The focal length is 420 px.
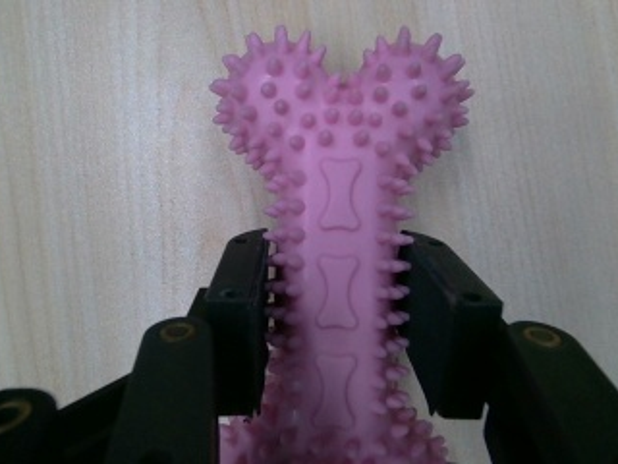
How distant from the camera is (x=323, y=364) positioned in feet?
0.246

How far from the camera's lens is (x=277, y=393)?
77 mm

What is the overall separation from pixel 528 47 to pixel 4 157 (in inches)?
6.10

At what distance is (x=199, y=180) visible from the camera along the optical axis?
0.120m

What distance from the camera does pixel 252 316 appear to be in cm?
6.9

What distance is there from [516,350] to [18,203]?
0.133 m

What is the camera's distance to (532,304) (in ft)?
0.384

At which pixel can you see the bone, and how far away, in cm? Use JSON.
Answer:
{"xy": [337, 194], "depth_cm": 7.6}

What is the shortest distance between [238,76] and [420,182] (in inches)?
2.42

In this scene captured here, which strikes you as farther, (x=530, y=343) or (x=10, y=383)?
(x=10, y=383)

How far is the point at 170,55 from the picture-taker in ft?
0.397

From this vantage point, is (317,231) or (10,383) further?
(10,383)

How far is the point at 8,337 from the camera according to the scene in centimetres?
11.9

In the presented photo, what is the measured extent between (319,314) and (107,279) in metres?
0.075

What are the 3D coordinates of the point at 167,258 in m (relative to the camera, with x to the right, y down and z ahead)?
(-0.041, 0.008, 0.119)

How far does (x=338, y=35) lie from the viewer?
0.120 meters

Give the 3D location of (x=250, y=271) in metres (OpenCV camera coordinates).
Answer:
(-0.011, 0.007, 0.078)
